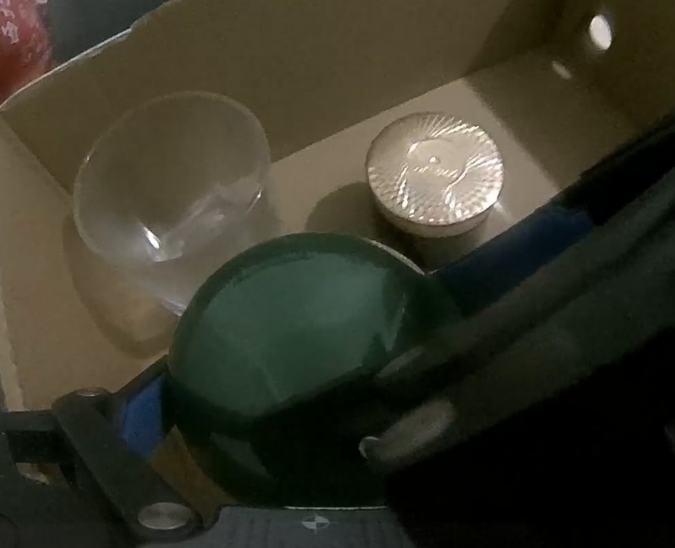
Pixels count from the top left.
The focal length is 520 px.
[request] How far is the gold-lidded round tin at (433,175) located from the spot at pixel (67,318)?
[reply] 151mm.
[request] Distance of the spot at pixel (60,361) from the lens?
[reply] 147mm.
[request] What's the distance from my viewpoint to the gold-lidded round tin at (433,175)?
[reply] 202mm.
[request] Which has the larger depth value, the spot at pixel (215,84) or the spot at pixel (434,96)?
[reply] The spot at pixel (434,96).
[request] Which is nearest the camera out of the spot at pixel (370,529) and the spot at pixel (67,318)?
[reply] The spot at pixel (370,529).
[request] Next, the distance between the spot at pixel (370,529) and the spot at pixel (434,96).
[reply] 258mm.
[request] distance from the spot at pixel (280,34) to the spot at pixel (60,361)?
[reply] 161mm.
